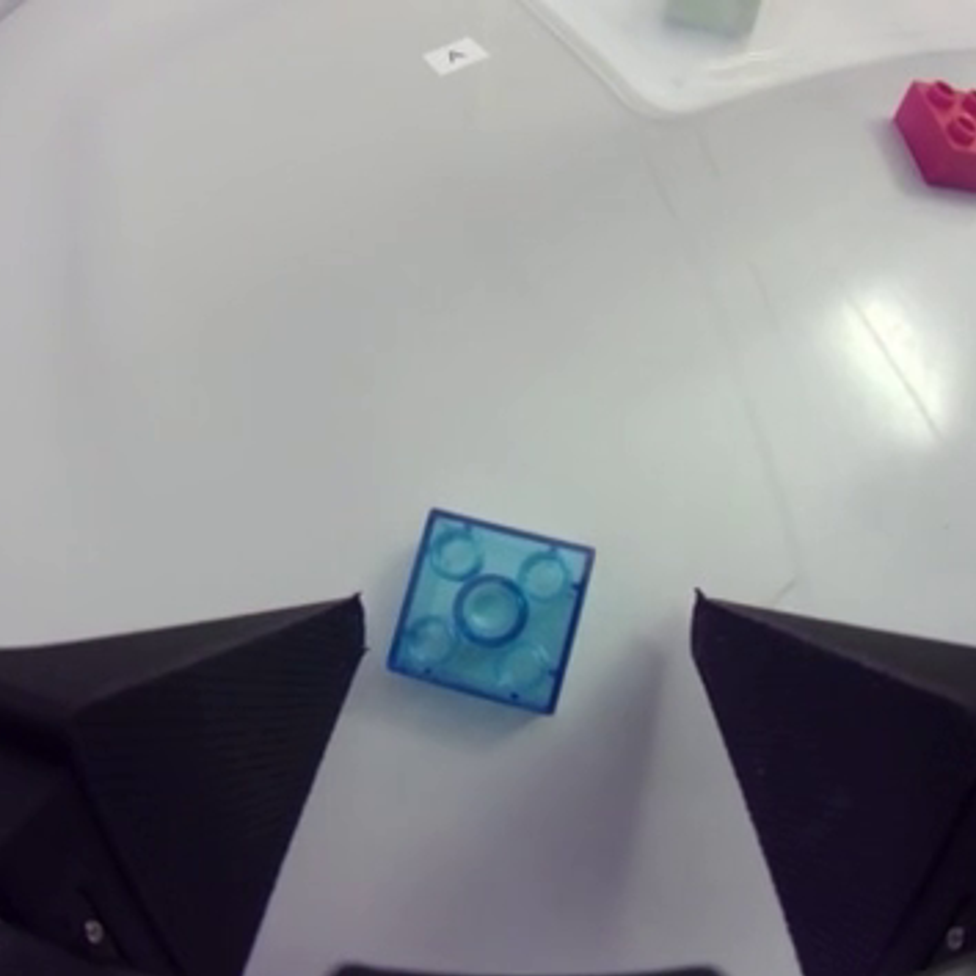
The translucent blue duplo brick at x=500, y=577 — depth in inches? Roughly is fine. In this image, the depth of the translucent blue duplo brick at x=500, y=577 is roughly 4 inches.
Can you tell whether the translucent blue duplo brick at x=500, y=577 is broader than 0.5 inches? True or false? True
